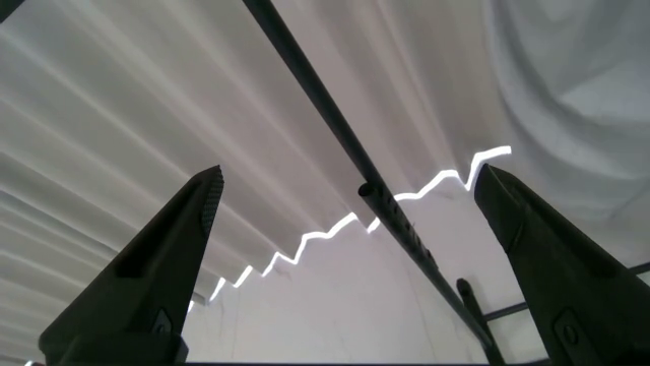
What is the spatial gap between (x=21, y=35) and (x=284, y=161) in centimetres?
77.3

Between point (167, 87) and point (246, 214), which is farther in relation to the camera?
point (246, 214)

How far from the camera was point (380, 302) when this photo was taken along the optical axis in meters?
1.134

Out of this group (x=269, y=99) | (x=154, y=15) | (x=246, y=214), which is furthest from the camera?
(x=246, y=214)

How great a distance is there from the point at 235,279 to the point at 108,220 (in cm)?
60.1

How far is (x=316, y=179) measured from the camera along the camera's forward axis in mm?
1256

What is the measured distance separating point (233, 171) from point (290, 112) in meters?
0.322

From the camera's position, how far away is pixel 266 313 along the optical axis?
4.476 ft

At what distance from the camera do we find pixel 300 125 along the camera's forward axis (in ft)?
3.582

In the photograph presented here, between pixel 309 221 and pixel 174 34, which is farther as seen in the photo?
pixel 309 221

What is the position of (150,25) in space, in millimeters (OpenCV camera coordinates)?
(-447, -411, 850)

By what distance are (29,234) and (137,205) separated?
1.402 ft

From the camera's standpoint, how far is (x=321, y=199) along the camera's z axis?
1329 mm

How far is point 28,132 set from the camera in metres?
0.984

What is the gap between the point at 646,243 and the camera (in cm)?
84.6

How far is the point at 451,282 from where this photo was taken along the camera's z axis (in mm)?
1051

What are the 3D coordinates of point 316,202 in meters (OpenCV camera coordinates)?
(-0.025, 0.077, 1.340)

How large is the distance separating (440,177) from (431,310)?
518 mm

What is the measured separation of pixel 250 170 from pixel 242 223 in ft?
0.897

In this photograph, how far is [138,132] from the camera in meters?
1.049

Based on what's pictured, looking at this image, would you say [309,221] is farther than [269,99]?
Yes

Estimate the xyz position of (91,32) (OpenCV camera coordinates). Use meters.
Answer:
(-0.589, -0.388, 0.832)

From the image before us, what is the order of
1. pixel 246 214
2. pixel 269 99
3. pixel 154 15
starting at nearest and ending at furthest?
pixel 154 15, pixel 269 99, pixel 246 214
